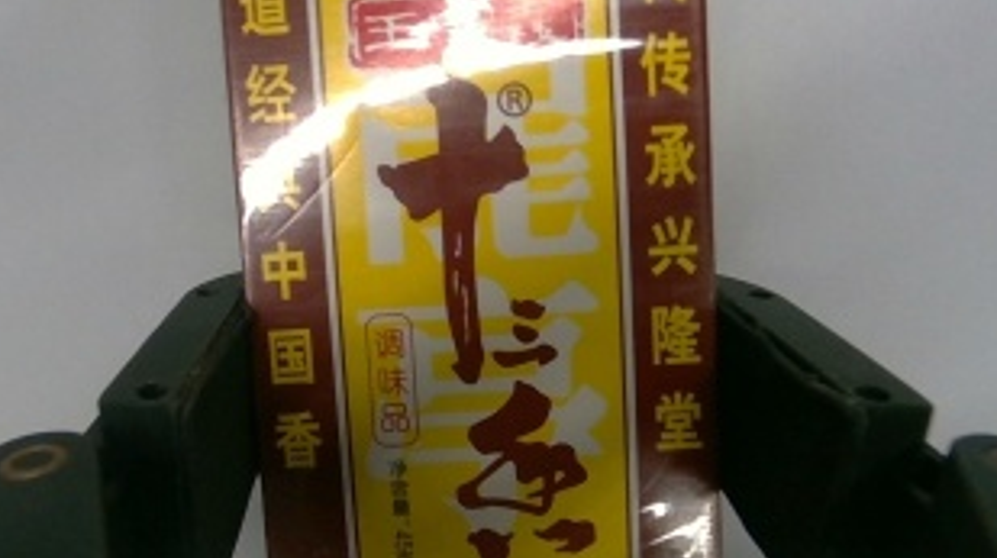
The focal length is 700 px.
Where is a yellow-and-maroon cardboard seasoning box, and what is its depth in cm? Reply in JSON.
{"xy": [463, 30], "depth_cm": 7.2}
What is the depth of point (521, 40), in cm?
7.1
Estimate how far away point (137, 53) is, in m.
0.111
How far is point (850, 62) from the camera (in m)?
0.101
